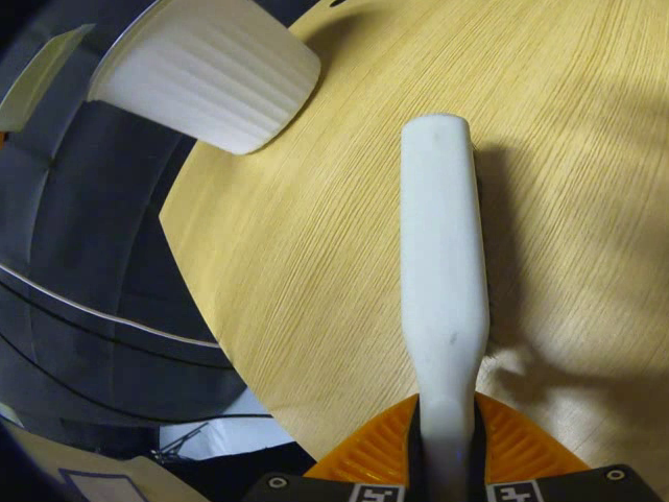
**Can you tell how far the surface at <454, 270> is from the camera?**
Around 10.4 centimeters

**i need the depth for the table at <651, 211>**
Around 10.2 centimeters

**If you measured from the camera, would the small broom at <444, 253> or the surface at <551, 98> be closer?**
The small broom at <444, 253>

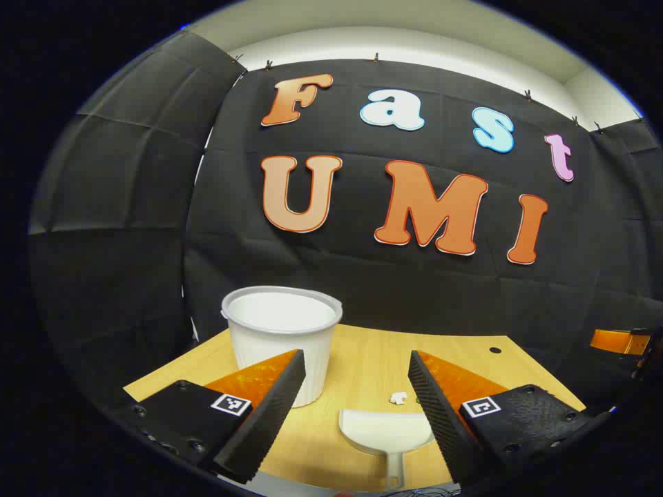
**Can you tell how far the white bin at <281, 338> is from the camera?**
Around 31.0 centimeters

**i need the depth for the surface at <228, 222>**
Around 84.3 centimeters

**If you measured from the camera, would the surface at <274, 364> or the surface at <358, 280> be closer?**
The surface at <274, 364>

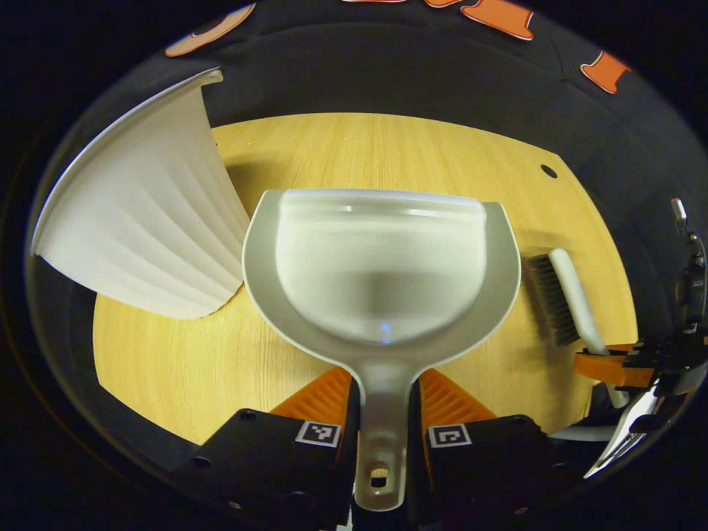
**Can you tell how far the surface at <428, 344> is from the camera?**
Around 13.7 centimeters

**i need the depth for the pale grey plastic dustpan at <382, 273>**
Around 16.2 centimeters

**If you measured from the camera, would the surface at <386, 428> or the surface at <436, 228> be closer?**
The surface at <386, 428>

